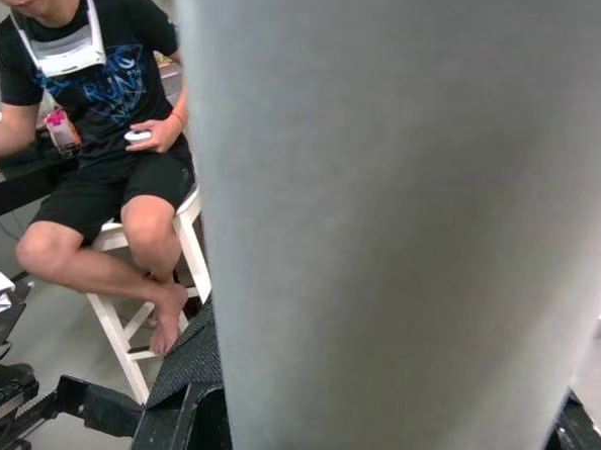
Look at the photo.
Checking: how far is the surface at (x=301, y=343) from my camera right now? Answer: 5.4 centimeters
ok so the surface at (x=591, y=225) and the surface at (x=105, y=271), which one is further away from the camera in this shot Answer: the surface at (x=105, y=271)
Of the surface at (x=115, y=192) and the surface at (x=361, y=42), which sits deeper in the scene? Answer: the surface at (x=115, y=192)
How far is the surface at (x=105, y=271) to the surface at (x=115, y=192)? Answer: 23.0 centimeters
